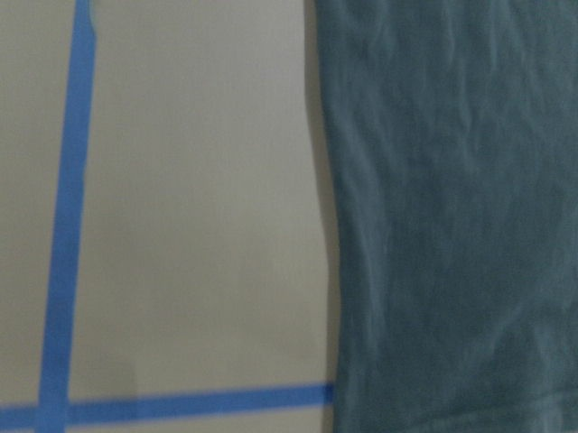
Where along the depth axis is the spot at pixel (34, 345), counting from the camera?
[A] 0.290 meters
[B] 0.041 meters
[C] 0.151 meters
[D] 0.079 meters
[C]
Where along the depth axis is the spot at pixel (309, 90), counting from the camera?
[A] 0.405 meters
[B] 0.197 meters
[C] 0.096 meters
[B]
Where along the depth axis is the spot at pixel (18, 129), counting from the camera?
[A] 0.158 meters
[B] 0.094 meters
[A]
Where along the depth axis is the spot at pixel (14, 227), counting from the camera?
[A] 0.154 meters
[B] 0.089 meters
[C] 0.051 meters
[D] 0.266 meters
[A]
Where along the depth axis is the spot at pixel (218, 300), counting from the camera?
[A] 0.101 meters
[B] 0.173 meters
[B]
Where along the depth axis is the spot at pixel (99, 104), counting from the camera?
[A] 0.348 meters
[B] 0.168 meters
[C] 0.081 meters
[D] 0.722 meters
[B]
